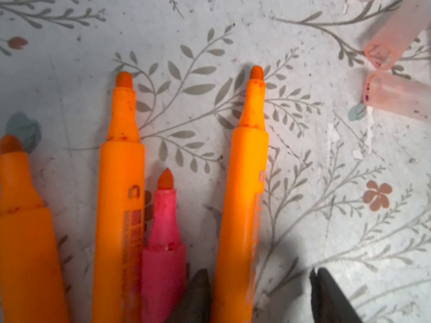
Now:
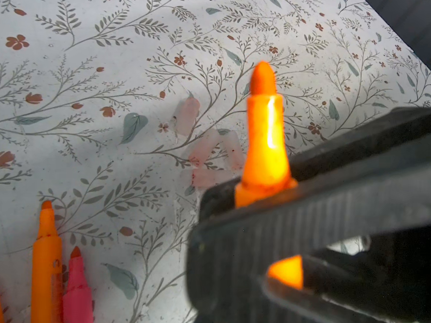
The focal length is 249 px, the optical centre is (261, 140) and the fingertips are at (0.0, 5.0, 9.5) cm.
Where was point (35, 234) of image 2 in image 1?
[106, 128]
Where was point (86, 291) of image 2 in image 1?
[178, 254]
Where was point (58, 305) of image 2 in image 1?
[135, 266]
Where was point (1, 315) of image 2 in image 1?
[55, 249]
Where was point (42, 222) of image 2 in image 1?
[115, 112]
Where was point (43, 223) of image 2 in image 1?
[117, 114]
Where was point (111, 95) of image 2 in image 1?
out of view
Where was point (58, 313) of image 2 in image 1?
[134, 279]
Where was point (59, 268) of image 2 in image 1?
[139, 200]
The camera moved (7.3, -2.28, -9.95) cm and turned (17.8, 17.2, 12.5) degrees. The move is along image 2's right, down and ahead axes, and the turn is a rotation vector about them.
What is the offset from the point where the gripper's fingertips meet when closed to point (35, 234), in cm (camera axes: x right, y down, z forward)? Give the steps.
Match in image 1: (106, 128)
Lens distortion: small
Without the rotation = (106, 128) rotated by (-17.8, -17.2, -12.5) degrees = (-32, 274)
Shift in x = -32 − 35 = -67 px
Pixels from centre = -32 − 261 = -293 px
Depth = (focal length × move right − pixels from centre × move ahead) ÷ shift = (249 × 7.3 − (-293) × (-9.95)) ÷ (-67) = (1817.7 − 2915.35) ÷ (-67) = -1097.65 ÷ (-67) = 16.4 cm
Right of the camera ≈ -14.9 cm
Down from the camera ≈ 5.8 cm
From the fingertips = (right, down, depth) − fingertips = (-14.9, 5.8, 16.4) − (0.0, 5.0, 9.5) = (-14.9, 0.8, 6.9) cm
If I closed now, would that point be between the fingertips? no
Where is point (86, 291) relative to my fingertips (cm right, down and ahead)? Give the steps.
Match in image 1: (178, 254)
Lens distortion: small
Without the rotation = (178, 254) rotated by (-17.8, -17.2, -12.5) degrees = (96, 437)
Shift in y = 437 − 291 = 146 px
Pixels from centre = 437 − 140 = 297 px
Depth = (focal length × move down − pixels from centre × move ahead) ÷ shift = (249 × (-2.28) − 297 × (-9.95)) ÷ 146 = (-567.72 − (-2955.15)) ÷ 146 = 2387.43 ÷ 146 = 16.4 cm
Right of the camera ≈ -11.6 cm
Down from the camera ≈ 9.4 cm
From the fingertips = (right, down, depth) − fingertips = (-11.6, 9.4, 16.4) − (0.0, 5.0, 9.5) = (-11.6, 4.4, 6.9) cm
If I closed now, would that point be between the fingertips? no
